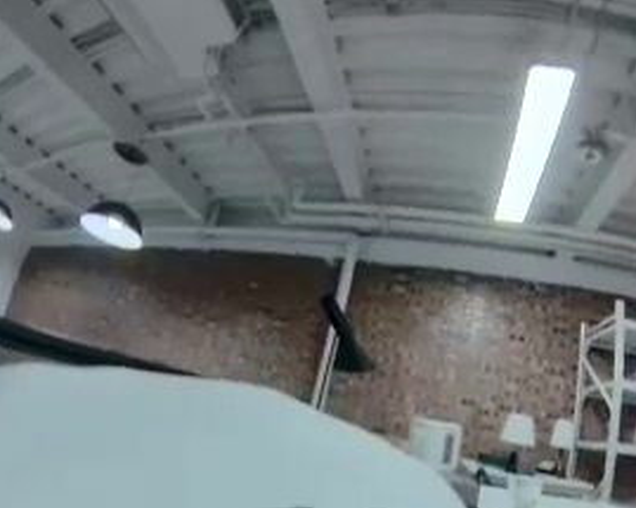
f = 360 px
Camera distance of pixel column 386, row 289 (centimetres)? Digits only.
322.1
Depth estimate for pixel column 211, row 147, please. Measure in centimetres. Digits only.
340.5
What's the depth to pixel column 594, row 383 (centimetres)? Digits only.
223.9
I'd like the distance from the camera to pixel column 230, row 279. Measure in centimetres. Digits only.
379.7
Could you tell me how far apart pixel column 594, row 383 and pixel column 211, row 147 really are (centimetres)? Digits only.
391.4
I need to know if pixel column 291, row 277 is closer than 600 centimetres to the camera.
Yes
